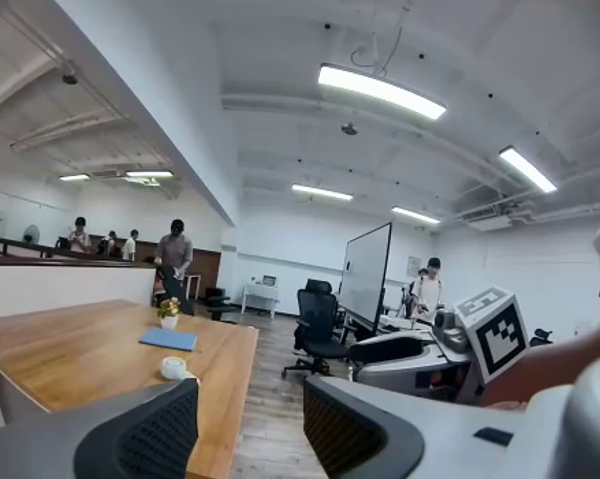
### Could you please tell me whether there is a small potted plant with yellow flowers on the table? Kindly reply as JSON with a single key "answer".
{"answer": "yes"}

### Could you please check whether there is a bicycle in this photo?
No, there isn't one.

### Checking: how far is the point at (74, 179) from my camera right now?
~11.9 ft

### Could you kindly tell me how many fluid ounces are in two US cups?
There are 16 US fluid ounces in two US cups.

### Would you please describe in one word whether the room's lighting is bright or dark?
Bright

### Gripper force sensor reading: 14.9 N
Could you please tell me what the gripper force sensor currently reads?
The gripper force sensor reads 14.9 N.

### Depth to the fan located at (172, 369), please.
~1.4 ft

